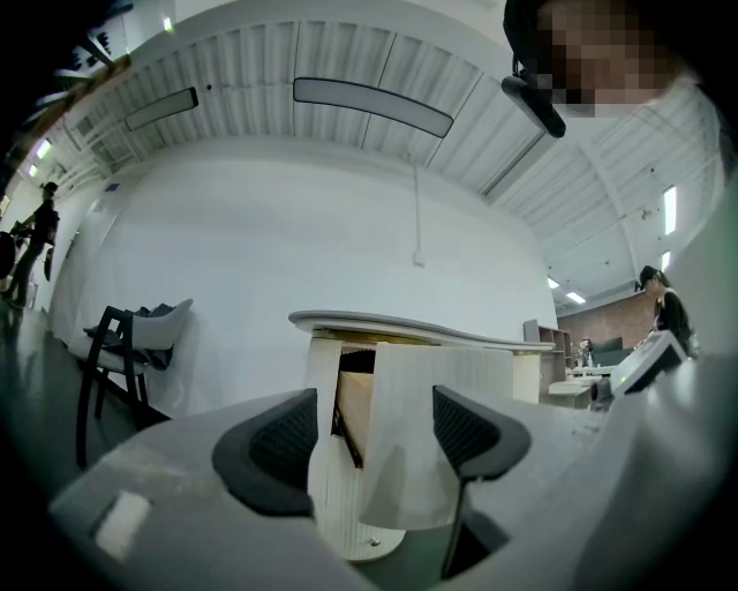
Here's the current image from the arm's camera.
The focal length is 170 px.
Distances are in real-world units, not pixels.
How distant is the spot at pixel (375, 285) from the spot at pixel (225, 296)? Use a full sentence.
Between the spot at pixel (225, 296) and the spot at pixel (375, 285), the distance is 82.2 centimetres.
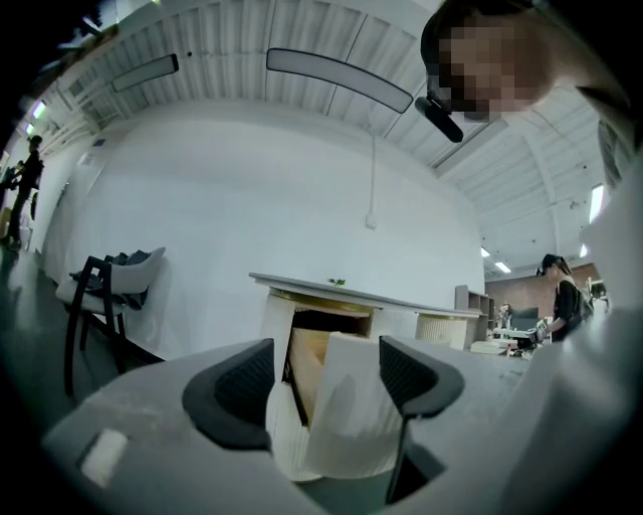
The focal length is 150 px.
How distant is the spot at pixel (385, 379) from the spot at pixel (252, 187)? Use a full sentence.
Between the spot at pixel (252, 187) and the spot at pixel (385, 379), the distance is 111.2 centimetres.
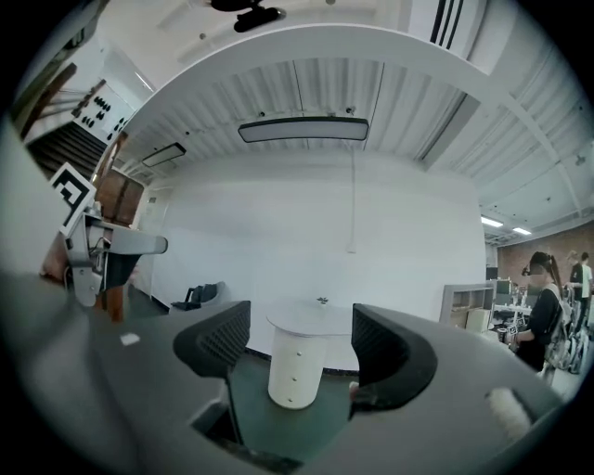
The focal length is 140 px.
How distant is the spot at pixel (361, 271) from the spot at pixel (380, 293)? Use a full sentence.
Between the spot at pixel (380, 293) and the spot at pixel (361, 271), the distance is 28.6 centimetres.
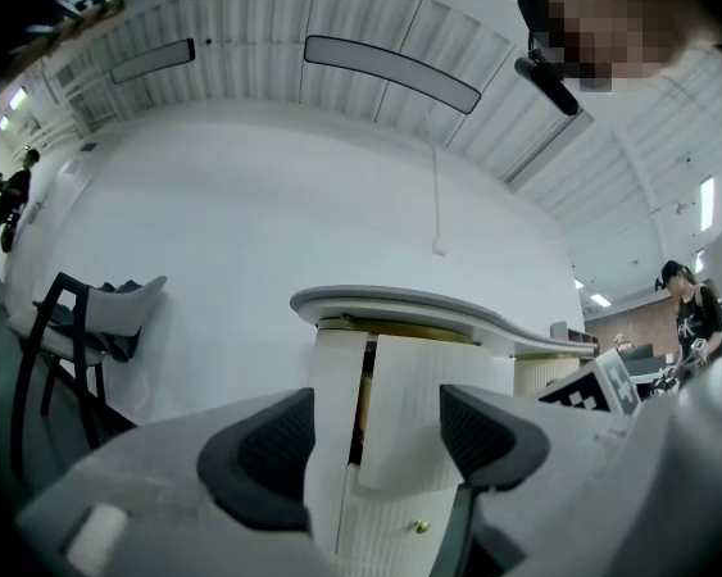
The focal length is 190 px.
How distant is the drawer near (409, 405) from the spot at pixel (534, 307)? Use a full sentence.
Between the spot at pixel (534, 307) and the drawer near (409, 405), the distance is 153.1 centimetres.
